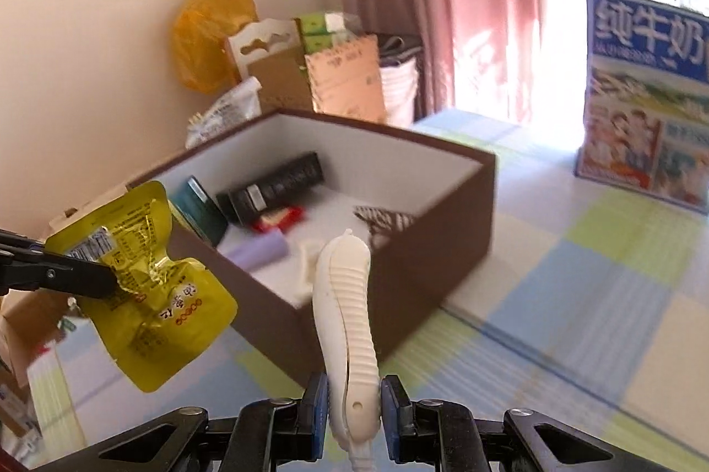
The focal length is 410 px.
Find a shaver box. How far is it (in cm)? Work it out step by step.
Location: (267, 193)
Edge pixels: (265, 174), (280, 207)
Apparent size = √((280 - 265)² + (207 - 174)²) = 36 px
Physical size ≈ 4.6 cm
Depth = focal length · physical size / apparent size = 410 · 4.6 / 36 = 52.4 cm
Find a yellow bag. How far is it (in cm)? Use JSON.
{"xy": [218, 10], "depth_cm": 123.7}
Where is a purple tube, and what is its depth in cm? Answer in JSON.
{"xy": [270, 246], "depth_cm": 45.7}
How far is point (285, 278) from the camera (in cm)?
44.3
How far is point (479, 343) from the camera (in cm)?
34.6
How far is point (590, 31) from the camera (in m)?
0.379
